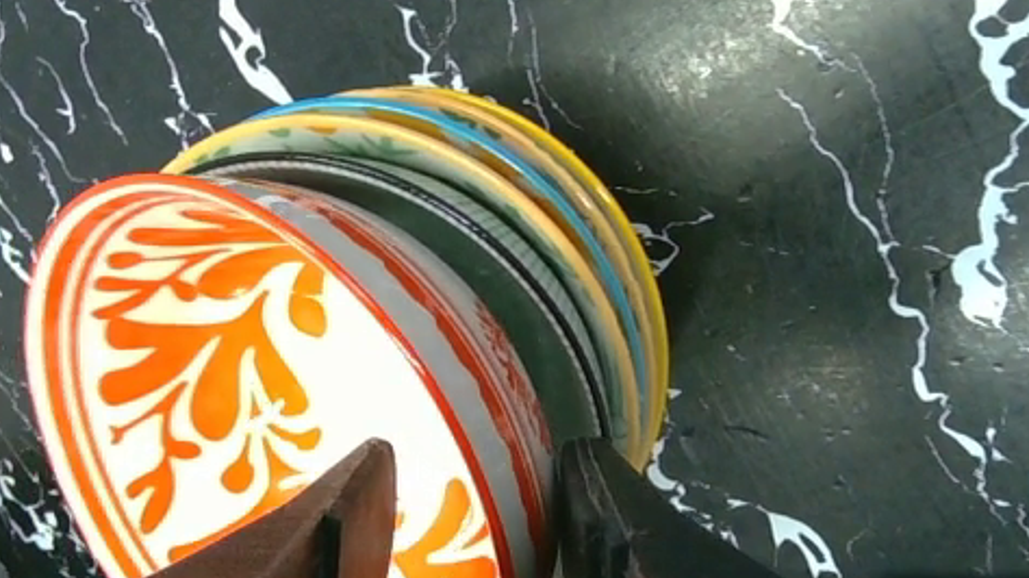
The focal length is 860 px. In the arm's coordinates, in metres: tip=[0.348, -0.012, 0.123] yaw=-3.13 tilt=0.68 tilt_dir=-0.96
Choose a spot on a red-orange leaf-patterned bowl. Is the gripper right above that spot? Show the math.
Red-orange leaf-patterned bowl: at (226, 337)
Spot straight below the gripper: (645, 303)
Offset right in the image ~ -0.071 m
Offset up in the image ~ 0.007 m (measured parallel to the ground, though from here the point appears below the landing spot)
Image right, in the arm's axes = (cos(yaw), sin(yaw)) = (cos(-3.13), sin(-3.13)) = (-1.000, -0.012)
Image up, in the arm's axes = (-sin(yaw), cos(yaw)) = (0.012, -1.000)
Move = offset right * image right + offset up * image up = -0.071 * (-1.000, -0.012) + 0.007 * (0.012, -1.000) = (0.071, -0.006) m
Goal = tip + move = (0.348, -0.012) + (0.071, -0.006) = (0.419, -0.018) m
Distance to move = sqrt(0.071**2 + (-0.006)**2) = 0.071 m
Lined up (within 0.02 m)? 0.071 >= 0.02, so no
